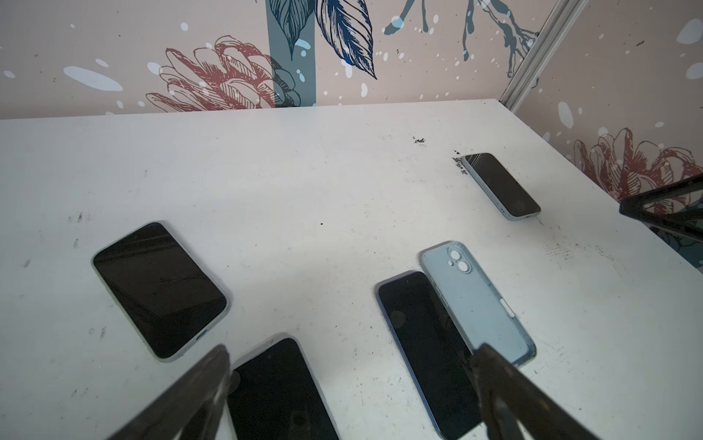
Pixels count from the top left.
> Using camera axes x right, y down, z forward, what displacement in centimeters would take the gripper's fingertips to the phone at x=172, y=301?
(-18.1, 3.2, 15.6)
